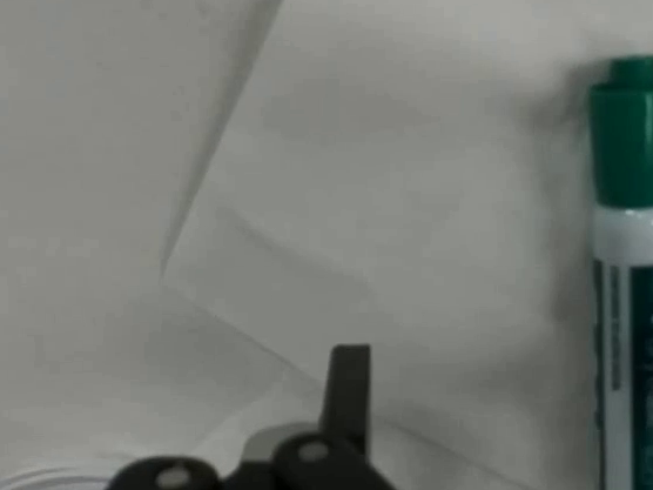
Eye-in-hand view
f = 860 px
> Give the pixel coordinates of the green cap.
(639, 140)
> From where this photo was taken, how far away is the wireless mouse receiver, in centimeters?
Not visible
